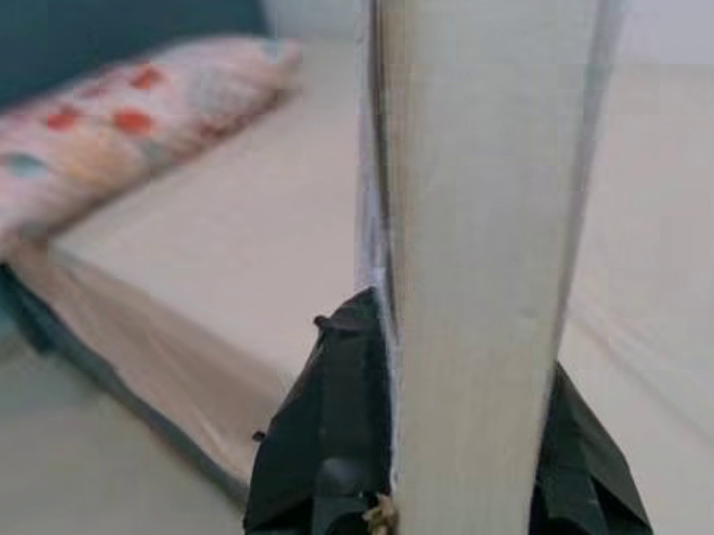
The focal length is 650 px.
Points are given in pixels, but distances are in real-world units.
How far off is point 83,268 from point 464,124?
0.93 m

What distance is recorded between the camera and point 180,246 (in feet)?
2.83

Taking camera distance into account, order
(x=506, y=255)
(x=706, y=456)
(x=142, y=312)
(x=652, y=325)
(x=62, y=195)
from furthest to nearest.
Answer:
(x=62, y=195), (x=142, y=312), (x=652, y=325), (x=706, y=456), (x=506, y=255)

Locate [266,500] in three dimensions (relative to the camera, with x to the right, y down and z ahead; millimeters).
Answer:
(-9, 24, 68)

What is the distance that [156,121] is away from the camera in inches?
41.67

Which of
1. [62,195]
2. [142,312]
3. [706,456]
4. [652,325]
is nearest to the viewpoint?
[706,456]

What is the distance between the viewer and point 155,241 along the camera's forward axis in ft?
2.91

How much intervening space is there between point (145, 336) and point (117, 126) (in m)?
0.39

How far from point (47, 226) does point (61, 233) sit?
0.079 ft

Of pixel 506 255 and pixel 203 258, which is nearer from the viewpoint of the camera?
pixel 506 255

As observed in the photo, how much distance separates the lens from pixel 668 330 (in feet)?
1.90

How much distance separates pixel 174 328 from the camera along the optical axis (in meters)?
0.77

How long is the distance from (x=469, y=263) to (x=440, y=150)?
0.038 feet

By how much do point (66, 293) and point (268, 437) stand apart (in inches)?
40.39

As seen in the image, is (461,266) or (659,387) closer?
(461,266)

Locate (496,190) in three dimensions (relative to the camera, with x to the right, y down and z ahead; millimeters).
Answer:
(13, -8, 62)

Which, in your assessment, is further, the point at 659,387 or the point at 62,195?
the point at 62,195

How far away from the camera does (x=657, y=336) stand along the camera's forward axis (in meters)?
0.58

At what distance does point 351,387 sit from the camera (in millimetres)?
76

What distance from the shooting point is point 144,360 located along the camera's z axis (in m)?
0.86

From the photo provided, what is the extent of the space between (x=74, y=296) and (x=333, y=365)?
997mm

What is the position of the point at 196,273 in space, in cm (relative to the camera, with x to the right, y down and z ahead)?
(-20.1, 0.6, 81.1)

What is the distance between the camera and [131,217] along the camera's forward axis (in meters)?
0.96
